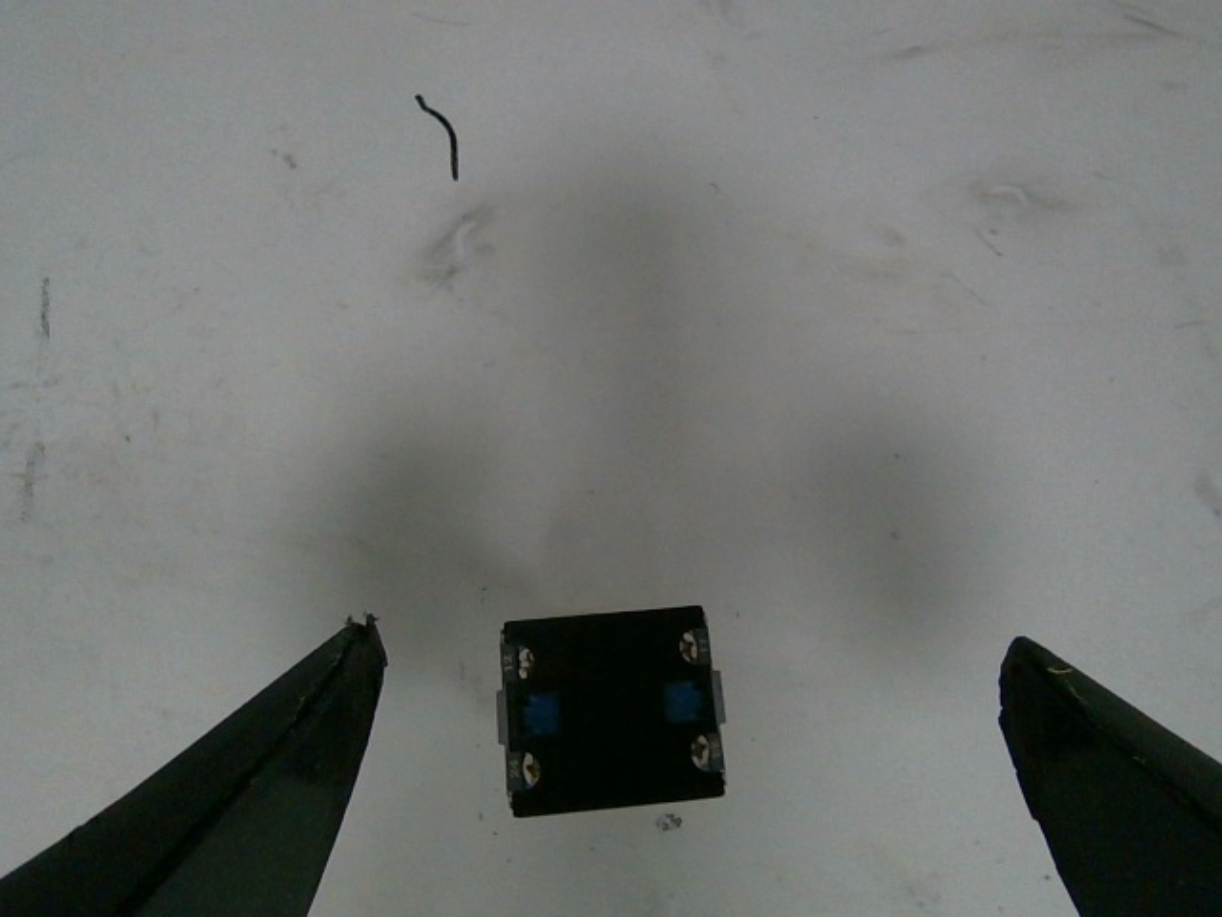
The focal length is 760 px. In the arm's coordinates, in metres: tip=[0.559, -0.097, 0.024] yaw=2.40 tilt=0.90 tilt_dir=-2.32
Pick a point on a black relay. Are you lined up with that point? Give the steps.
Black relay: at (613, 709)
Going straight down, the gripper lands at: (664, 650)
Error right in the picture ≈ -0.007 m
Error up in the picture ≈ -0.010 m
Picture right, in the arm's axes = (cos(yaw), sin(yaw)) = (cos(2.40), sin(2.40)) = (-0.737, 0.675)
Picture up, in the arm's axes = (-sin(yaw), cos(yaw)) = (-0.675, -0.737)
Move = error right * picture right + error up * picture up = -0.007 * (-0.737, 0.675) + (-0.010) * (-0.675, -0.737) = (0.012, 0.003) m
New position = tip + move = (0.559, -0.097) + (0.012, 0.003) = (0.571, -0.094) m
Distance to move = sqrt(0.012^2 + 0.003^2) = 0.012 m
Lined up (within 0.02 m)? 0.012 < 0.02, so yes
